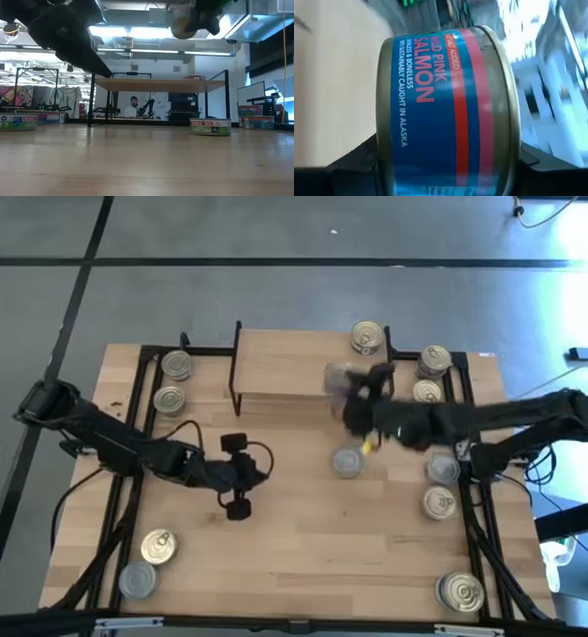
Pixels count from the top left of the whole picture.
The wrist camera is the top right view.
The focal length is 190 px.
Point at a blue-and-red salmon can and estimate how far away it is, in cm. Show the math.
Position in the image: (445, 108)
Edges: (376, 113), (519, 113)
Apparent size = 519 - 376 = 143 px
Physical size ≈ 4.8 cm
Depth = focal length × physical size / apparent size = 190 × 4.8 / 143 = 6.4 cm
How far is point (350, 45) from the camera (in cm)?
52.4
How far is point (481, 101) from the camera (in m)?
0.064
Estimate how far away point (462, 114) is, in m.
0.063
